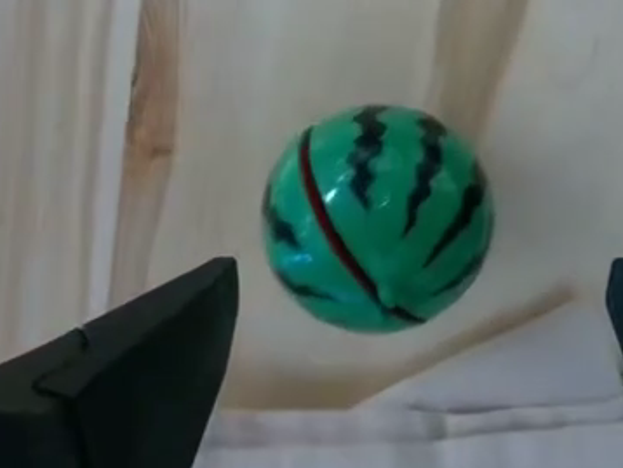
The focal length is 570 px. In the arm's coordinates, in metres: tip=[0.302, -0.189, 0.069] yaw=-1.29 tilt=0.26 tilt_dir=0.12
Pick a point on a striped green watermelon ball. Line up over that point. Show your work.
Striped green watermelon ball: at (380, 220)
Going straight down, the gripper lands at: (426, 264)
Gap right in the image ~ -0.011 m
Gap up in the image ~ 0.010 m
Image right, in the arm's axes = (cos(yaw), sin(yaw)) = (cos(-1.29), sin(-1.29)) = (0.277, -0.961)
Image up, in the arm's axes = (-sin(yaw), cos(yaw)) = (0.961, 0.277)
Move = gap right * image right + gap up * image up = -0.011 * (0.277, -0.961) + 0.010 * (0.961, 0.277) = (0.007, 0.013) m
Target = tip + move = (0.302, -0.189) + (0.007, 0.013) = (0.309, -0.176) m
Distance to move = sqrt(0.007**2 + 0.013**2) = 0.015 m
Lined up before the move (within 0.02 m)? 0.015 < 0.02, so yes
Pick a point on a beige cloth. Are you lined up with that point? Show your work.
Beige cloth: at (399, 427)
Going straight down, the gripper lands at: (426, 264)
Gap right in the image ~ -0.002 m
Gap up in the image ~ -0.073 m
Image right, in the arm's axes = (cos(yaw), sin(yaw)) = (cos(-1.29), sin(-1.29)) = (0.277, -0.961)
Image up, in the arm's axes = (-sin(yaw), cos(yaw)) = (0.961, 0.277)
Move = gap right * image right + gap up * image up = -0.002 * (0.277, -0.961) + (-0.073) * (0.961, 0.277) = (-0.071, -0.018) m
Target = tip + move = (0.302, -0.189) + (-0.071, -0.018) = (0.231, -0.207) m
Distance to move = sqrt((-0.071)**2 + (-0.018)**2) = 0.073 m
Lined up (within 0.02 m)? 0.073 >= 0.02, so no
